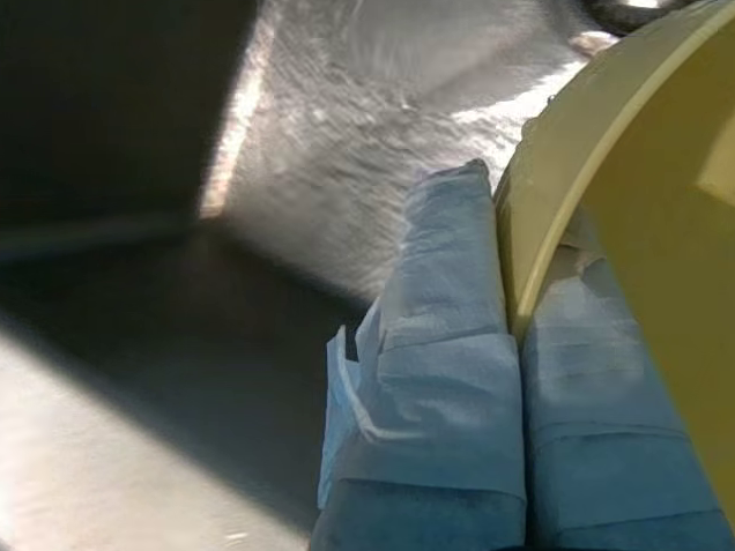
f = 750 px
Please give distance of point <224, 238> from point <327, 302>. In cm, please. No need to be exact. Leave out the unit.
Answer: 10
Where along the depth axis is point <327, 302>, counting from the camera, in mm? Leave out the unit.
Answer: 497
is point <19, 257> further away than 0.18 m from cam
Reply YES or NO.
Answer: YES
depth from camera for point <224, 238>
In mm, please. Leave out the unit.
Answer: 545
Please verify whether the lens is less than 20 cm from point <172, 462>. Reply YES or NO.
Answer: NO
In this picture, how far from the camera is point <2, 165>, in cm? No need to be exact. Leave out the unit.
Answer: 41
